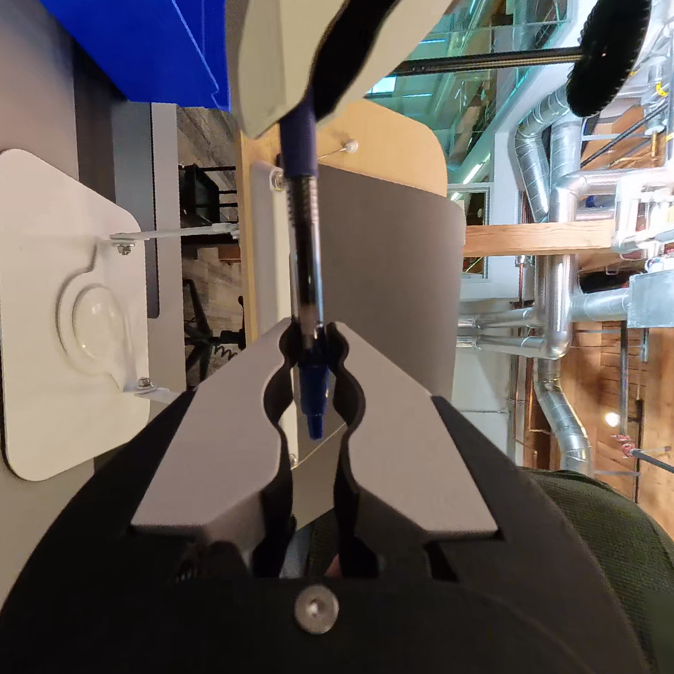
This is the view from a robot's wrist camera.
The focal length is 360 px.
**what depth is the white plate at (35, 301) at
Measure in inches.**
Roughly 9.6 in.

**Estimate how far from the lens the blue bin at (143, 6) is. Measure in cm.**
Roughly 26.1 cm.

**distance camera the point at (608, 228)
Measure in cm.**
Roughly 258.3 cm.

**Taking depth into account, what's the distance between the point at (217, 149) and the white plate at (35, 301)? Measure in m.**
Roughly 2.872 m.

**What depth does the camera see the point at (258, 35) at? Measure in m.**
Roughly 0.089 m.

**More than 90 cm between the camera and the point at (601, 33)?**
Yes.

